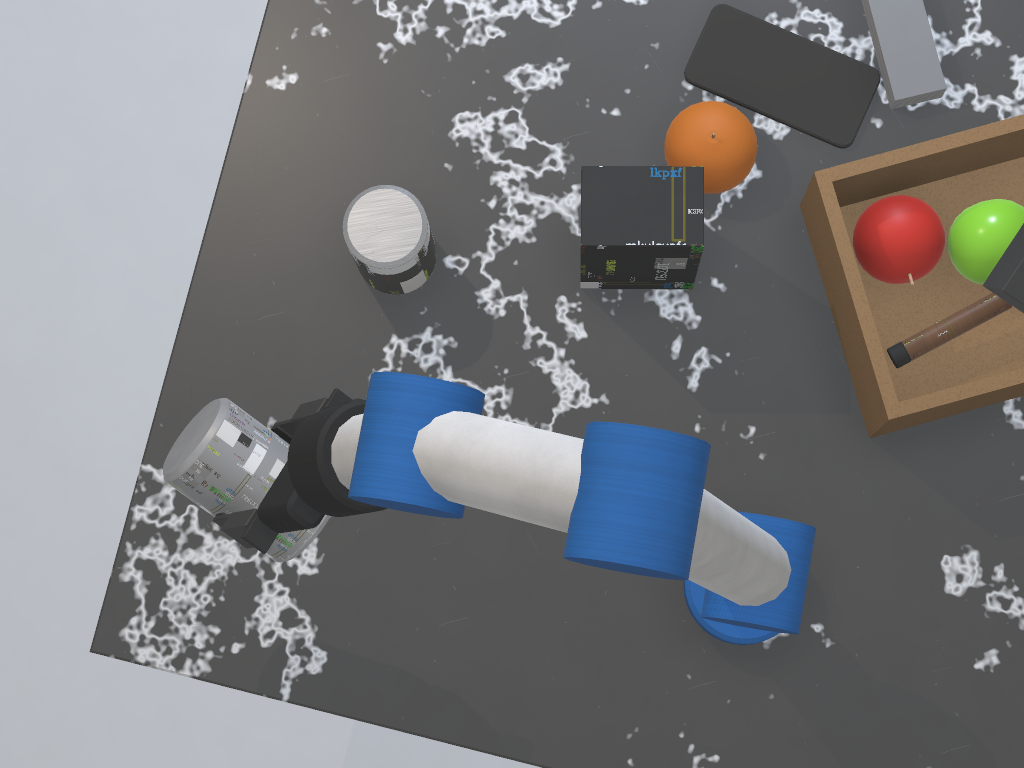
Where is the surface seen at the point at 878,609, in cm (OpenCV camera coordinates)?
(29.4, 18.1, 188.4)

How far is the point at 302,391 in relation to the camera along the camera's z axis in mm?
1922

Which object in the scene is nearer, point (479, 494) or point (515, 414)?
point (479, 494)

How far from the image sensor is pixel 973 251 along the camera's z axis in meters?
1.857

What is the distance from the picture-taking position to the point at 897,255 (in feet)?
6.082

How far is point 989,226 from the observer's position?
1851mm

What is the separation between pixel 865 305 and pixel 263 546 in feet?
1.679

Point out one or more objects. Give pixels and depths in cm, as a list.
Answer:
- box (641,226): 175.2 cm
- marker (947,329): 186.6 cm

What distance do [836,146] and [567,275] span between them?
0.806 feet

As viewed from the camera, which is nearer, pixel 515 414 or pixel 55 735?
pixel 515 414

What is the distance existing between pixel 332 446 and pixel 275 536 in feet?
0.415

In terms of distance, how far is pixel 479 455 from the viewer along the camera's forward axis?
138.7cm

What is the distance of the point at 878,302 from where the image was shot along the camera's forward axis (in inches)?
75.45

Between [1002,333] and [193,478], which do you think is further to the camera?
[1002,333]

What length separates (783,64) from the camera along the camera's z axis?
194.1cm

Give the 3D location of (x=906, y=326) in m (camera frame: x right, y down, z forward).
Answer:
(0.321, -0.047, 1.913)

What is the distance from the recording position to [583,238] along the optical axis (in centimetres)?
175.2

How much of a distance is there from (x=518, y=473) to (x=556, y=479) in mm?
28
